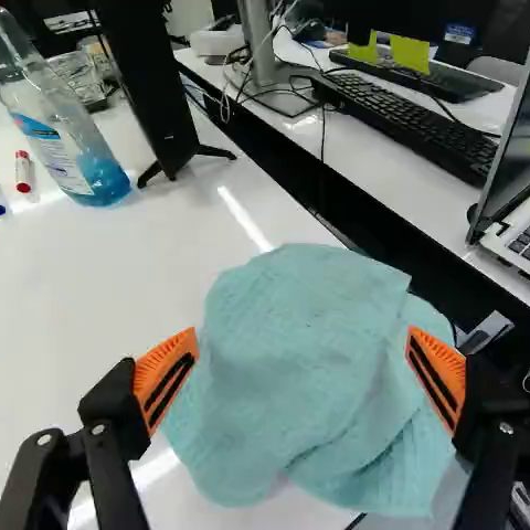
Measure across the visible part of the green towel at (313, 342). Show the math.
Physical size ≈ 18.7 cm
Opposite edges: (305, 488), (319, 245)
Apparent size = sqrt((319 - 305)^2 + (488 - 245)^2) = 243 px
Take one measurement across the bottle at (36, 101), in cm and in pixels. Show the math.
Physical size ≈ 6.7 cm
Opposite edges: (13, 117), (66, 83)
Apparent size = sqrt((66 - 13)^2 + (117 - 83)^2) = 63 px
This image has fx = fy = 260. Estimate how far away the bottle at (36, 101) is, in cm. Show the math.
Depth = focal length * physical size / apparent size = 260 * 6.7 / 63 = 27.7 cm
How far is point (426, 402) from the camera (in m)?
0.184
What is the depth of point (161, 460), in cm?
18.8
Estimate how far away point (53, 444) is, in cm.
9.8
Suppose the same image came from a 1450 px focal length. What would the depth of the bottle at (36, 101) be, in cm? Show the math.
Depth = focal length * physical size / apparent size = 1450 * 6.7 / 63 = 154.2 cm
